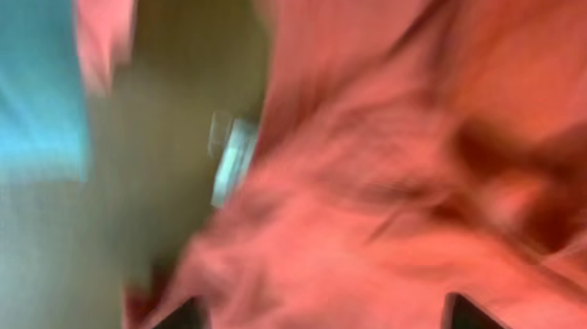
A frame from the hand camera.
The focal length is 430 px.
Q1. Could you estimate how far the surface at 188,16 is from the camera (millimetres)? Number only.
A1. 159

Q2. At what distance from the camera does the surface at 120,312 appear (millimetres)? Number only.
A2. 233

Q3. i need the depth for the surface at 103,196
(Unit: millimetres) Number only.
A3. 198

